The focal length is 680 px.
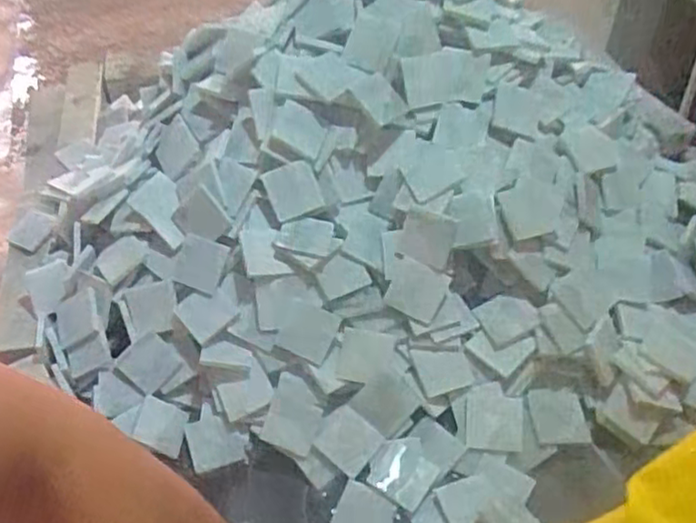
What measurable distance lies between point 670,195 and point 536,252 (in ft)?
0.622

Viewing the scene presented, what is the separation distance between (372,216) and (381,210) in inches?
0.43

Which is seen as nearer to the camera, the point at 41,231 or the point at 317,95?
the point at 317,95

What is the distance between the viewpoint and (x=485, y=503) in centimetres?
58.3

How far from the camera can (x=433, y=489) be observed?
23.50 inches

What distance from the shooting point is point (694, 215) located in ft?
2.312

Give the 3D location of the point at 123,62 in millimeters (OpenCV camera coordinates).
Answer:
(-279, -247, 836)

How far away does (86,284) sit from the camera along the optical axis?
0.632m

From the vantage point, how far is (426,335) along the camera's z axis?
637mm

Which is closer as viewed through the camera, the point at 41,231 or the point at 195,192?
the point at 195,192

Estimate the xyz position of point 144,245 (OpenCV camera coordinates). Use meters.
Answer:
(-0.195, -0.016, 0.639)

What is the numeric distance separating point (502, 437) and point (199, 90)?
0.429 m

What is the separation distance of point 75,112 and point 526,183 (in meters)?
0.521

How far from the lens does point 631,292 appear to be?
0.645m

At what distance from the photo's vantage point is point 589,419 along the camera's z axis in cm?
63.7

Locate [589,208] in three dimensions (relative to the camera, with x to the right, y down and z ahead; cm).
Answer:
(22.0, -4.8, 65.0)

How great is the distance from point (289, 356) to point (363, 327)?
2.92 inches

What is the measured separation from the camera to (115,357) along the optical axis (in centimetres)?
62.9

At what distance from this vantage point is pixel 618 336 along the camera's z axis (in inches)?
24.84

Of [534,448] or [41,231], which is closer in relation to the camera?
[534,448]

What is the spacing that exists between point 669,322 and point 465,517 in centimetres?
25.5
